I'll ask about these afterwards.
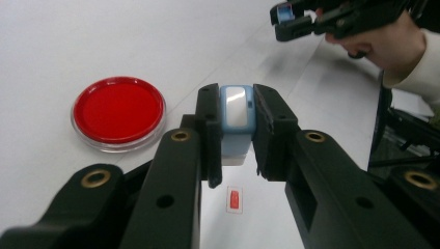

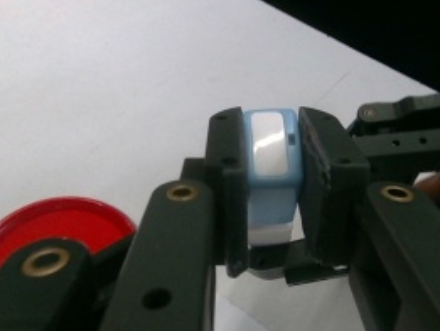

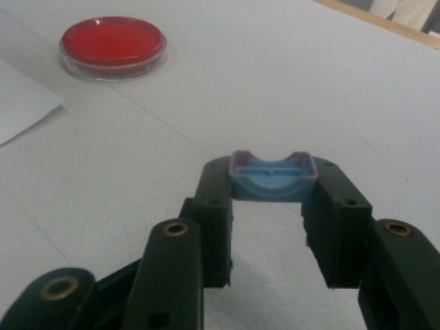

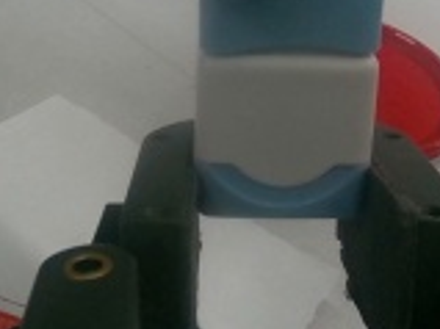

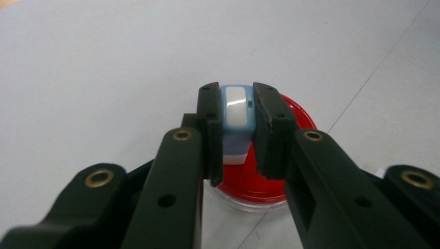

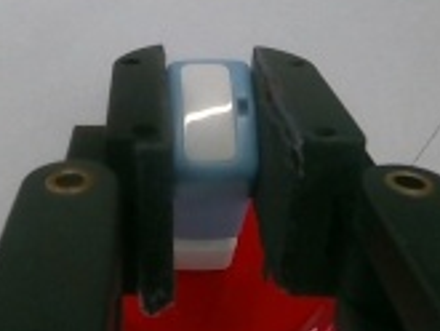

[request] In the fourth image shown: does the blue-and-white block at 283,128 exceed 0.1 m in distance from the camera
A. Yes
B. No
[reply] B.
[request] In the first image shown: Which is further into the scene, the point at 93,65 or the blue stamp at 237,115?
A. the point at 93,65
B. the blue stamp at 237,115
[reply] A.
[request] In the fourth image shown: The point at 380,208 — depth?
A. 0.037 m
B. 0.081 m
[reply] B.
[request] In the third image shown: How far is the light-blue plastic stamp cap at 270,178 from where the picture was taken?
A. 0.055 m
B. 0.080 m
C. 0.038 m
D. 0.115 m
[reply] B.
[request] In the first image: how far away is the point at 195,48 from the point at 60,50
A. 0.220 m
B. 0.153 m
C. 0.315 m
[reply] B.
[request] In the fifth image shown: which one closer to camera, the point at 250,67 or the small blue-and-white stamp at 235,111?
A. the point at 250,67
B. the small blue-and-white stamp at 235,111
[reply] B.
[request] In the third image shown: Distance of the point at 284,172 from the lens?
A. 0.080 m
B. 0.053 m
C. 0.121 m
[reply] A.
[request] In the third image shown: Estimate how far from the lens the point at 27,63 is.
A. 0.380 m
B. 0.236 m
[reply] B.
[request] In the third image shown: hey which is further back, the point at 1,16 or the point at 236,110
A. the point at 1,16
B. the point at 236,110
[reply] A.
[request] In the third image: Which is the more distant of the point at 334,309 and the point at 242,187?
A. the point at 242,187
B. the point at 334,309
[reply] B.
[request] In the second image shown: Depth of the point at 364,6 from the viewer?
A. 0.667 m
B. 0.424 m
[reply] A.
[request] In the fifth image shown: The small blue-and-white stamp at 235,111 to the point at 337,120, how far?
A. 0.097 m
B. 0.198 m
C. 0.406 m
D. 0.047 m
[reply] A.
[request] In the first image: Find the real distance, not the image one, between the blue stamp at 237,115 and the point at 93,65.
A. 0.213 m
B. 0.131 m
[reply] A.
